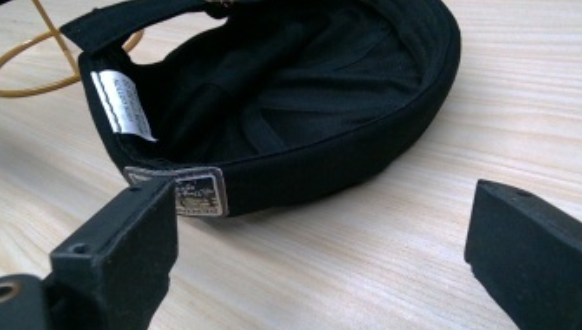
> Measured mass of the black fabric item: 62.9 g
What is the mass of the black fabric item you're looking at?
62.9 g
> Which one is closer to the lens, point (466, 221) or the cap seen at (291, 82), in this image?
Comparing how far point (466, 221) and the cap seen at (291, 82) are from the camera, the nearer is point (466, 221).
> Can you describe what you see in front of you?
An upturned black cap rests on a pale wood-grain surface between two black gripper fingers, with a thin yellowish loop at the upper left.
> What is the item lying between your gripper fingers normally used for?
It is worn on the head.
